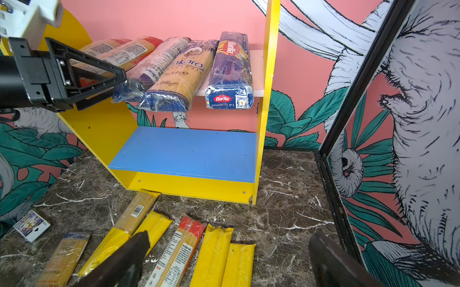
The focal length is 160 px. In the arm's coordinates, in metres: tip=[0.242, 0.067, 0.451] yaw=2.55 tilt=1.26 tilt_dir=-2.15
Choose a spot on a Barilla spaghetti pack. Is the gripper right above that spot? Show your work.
Barilla spaghetti pack: at (230, 67)
Going straight down, the gripper lands: below the image
Error right in the image ≈ 0.003 m
Error up in the image ≈ 0.234 m
Image right, in the arm's axes = (cos(yaw), sin(yaw)) = (cos(2.55), sin(2.55)) = (-0.830, 0.558)
Image up, in the arm's axes = (-sin(yaw), cos(yaw)) = (-0.558, -0.830)
Move = error right × image right + error up × image up = 0.003 × (-0.830, 0.558) + 0.234 × (-0.558, -0.830) = (-0.133, -0.193) m
Goal = tip + move = (0.242, 0.067) + (-0.133, -0.193) = (0.109, -0.126) m
Distance to move = √((-0.133)² + (-0.193)²) = 0.234 m
Lined up (within 0.02 m)? 0.234 ≥ 0.02, so no
